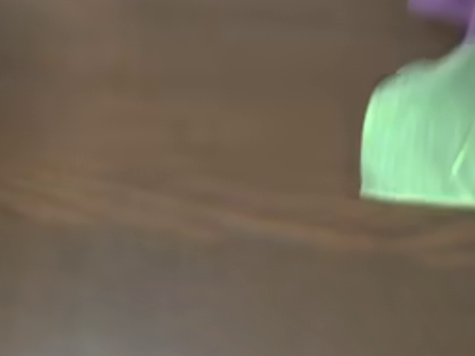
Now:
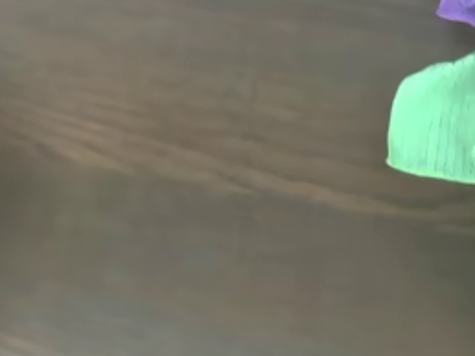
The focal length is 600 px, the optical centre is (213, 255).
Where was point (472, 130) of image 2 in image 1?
[451, 144]
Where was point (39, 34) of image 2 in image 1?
out of view
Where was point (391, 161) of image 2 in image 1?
[366, 188]
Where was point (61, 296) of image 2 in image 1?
out of view
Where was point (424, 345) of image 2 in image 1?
out of view
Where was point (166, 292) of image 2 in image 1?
[147, 353]
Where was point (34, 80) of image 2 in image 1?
out of view
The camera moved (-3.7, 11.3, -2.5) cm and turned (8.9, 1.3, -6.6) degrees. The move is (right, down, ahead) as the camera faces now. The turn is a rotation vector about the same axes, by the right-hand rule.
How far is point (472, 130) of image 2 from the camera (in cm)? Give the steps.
Same point in image 1: (451, 144)
Lens distortion: small
Corrected for the turn = (451, 144) rotated by (-8.9, -1.3, 6.6) degrees = (438, 265)
Disparity in y = 265 - 130 = 135 px
Pixels from centre = 265 - 255 = 10 px
Depth = (focal length · move down - pixels from centre · move ahead) / disparity = (600 · 11.3 - 10 · (-2.5)) / 135 = (6780 - (-25)) / 135 = 6805 / 135 = 50.4 cm
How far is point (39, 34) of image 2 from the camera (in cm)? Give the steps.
Same point in image 1: out of view, so can't triangulate
Depth ≈ 58.4 cm
